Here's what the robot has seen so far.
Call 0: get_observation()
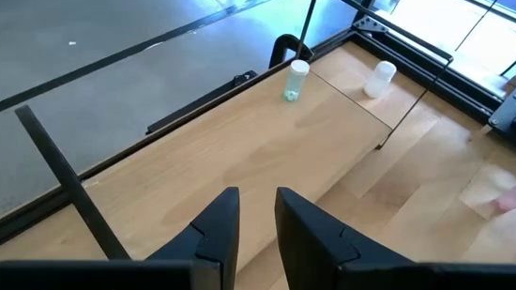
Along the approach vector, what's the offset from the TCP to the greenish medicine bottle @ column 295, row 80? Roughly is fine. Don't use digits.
Thirty-six centimetres.
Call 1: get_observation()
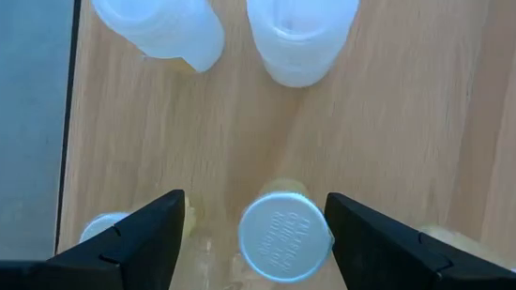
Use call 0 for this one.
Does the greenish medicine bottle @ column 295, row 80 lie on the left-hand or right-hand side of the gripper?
Right.
